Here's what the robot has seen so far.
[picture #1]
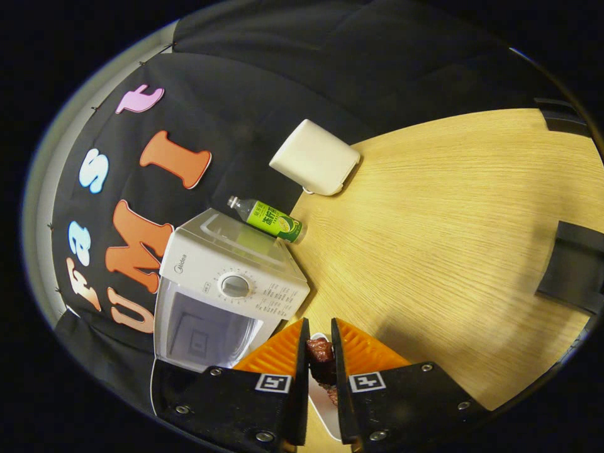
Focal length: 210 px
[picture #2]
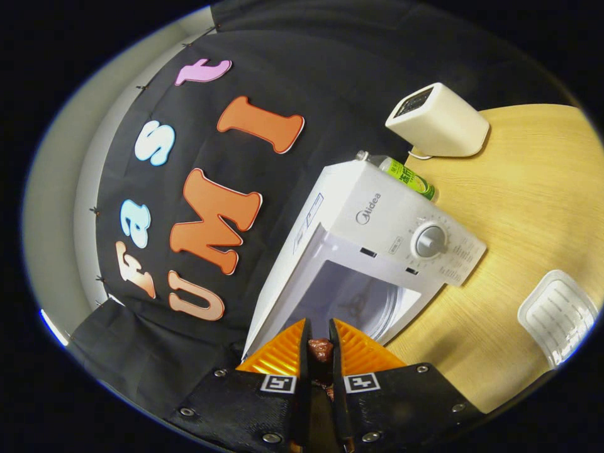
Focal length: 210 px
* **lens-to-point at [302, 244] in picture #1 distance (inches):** 19.1
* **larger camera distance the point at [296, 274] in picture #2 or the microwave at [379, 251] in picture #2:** point at [296, 274] in picture #2
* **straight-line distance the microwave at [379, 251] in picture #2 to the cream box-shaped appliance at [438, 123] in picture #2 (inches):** 12.2
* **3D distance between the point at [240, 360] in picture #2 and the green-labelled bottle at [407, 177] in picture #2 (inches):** 48.8
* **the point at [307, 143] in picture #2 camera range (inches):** 23.8
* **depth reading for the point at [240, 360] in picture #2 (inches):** 34.0
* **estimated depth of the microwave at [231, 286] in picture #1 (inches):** 10.6
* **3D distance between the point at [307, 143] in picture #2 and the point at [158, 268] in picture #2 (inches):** 34.4
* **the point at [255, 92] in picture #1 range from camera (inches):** 24.0
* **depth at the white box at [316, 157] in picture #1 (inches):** 14.9
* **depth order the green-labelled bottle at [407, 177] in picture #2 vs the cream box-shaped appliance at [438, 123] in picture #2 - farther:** green-labelled bottle
